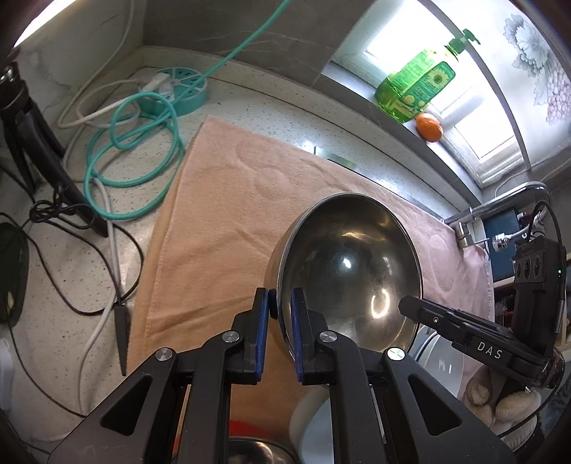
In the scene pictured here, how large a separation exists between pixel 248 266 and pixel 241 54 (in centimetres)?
36.5

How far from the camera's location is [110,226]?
0.594 ft

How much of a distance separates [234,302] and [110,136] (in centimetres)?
22.4

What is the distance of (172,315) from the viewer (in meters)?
0.161

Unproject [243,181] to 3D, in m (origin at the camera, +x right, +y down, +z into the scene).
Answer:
(-0.041, -0.061, 0.232)

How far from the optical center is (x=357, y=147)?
0.410m

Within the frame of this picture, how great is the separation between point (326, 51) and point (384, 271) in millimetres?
357

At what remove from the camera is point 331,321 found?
16.5cm

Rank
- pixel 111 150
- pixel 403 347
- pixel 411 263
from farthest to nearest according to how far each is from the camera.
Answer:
pixel 111 150 > pixel 411 263 > pixel 403 347

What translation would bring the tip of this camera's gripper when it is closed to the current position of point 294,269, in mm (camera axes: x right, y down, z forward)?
(9, -12, 26)

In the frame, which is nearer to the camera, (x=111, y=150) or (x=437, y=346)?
(x=111, y=150)

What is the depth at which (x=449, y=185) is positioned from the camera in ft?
1.611

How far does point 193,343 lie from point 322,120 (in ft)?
1.414

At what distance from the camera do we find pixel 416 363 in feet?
0.187

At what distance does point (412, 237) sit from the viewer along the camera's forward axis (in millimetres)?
325

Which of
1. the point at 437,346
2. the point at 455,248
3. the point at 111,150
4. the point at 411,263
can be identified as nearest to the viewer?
the point at 411,263

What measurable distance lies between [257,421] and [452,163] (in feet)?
2.414

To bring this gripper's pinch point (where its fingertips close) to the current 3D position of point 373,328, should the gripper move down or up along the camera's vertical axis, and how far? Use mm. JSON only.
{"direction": "down", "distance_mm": 45}

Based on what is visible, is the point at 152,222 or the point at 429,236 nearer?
the point at 152,222

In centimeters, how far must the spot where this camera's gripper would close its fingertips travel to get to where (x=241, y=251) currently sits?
8.7

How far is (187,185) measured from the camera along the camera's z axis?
0.658ft

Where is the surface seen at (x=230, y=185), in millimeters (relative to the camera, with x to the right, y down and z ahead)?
(-54, -55, 224)

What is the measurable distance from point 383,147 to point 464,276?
14.52 inches

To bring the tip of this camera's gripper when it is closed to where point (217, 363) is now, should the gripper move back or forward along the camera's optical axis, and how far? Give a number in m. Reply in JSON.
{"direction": "back", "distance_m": 0.068}

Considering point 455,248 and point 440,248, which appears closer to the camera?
point 440,248

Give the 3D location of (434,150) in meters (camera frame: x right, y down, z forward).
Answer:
(0.384, -0.219, 0.424)

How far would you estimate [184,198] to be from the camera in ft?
0.643
